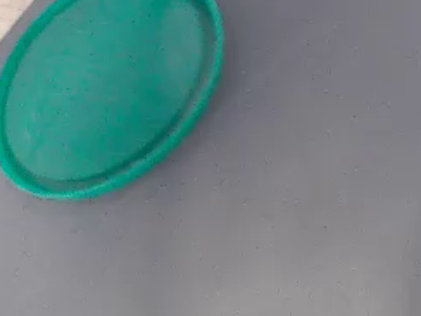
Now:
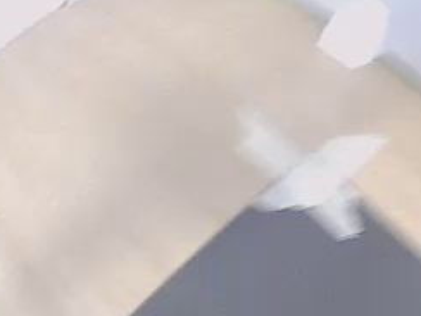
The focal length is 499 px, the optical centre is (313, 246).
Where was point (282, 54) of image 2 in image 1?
out of view
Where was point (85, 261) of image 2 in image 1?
out of view
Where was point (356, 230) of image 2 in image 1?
out of view
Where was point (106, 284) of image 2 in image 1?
out of view
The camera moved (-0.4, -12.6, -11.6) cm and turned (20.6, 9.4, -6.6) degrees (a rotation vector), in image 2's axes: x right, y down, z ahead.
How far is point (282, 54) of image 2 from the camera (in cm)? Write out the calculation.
Match in image 1: out of view, so can't triangulate
Depth by eye ≈ 39.1 cm
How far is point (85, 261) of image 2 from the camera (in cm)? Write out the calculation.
Match in image 1: out of view, so can't triangulate
Depth by eye ≈ 28.0 cm
